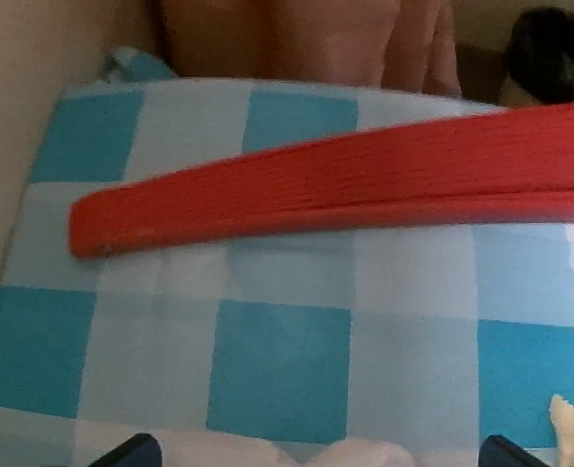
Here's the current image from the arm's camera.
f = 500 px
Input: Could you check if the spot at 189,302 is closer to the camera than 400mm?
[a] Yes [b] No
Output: a
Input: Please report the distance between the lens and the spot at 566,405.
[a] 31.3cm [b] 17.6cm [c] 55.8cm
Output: b
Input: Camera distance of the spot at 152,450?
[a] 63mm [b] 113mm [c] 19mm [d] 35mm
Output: b
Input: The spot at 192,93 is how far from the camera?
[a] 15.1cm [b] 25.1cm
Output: b
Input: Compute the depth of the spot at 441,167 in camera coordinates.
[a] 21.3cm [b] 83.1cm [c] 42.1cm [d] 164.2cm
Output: a
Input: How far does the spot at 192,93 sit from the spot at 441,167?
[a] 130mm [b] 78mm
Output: a
